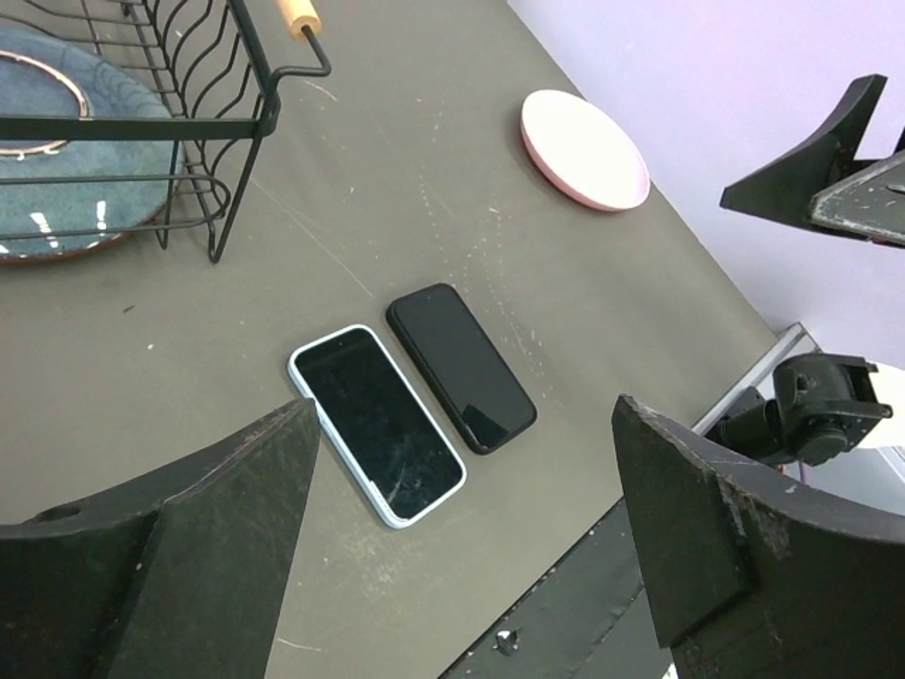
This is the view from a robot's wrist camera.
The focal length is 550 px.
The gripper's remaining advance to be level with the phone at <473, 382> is 7.5 inches.
